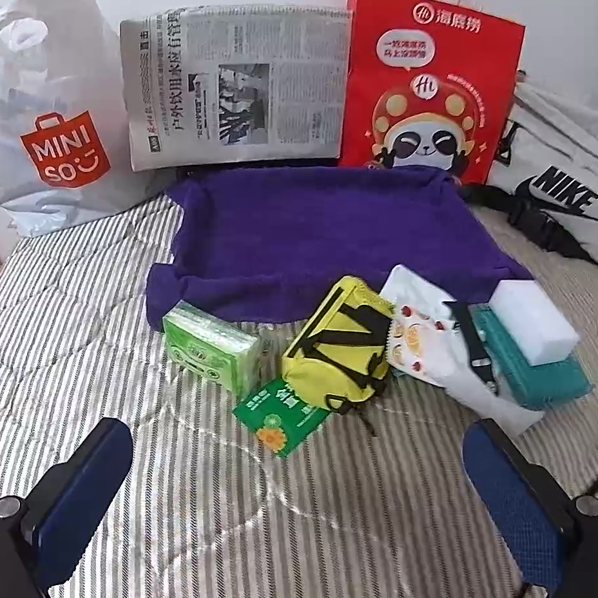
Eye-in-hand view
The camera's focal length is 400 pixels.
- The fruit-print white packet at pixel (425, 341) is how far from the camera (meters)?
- 0.286 m
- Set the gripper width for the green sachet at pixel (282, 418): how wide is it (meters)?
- 0.053 m
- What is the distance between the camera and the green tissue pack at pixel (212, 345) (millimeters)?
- 269 mm
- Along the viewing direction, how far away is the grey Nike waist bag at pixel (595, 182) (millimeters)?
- 403 mm
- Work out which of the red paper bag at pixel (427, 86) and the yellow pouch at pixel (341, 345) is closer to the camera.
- the yellow pouch
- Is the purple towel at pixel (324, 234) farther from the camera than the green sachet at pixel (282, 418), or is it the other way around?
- the purple towel
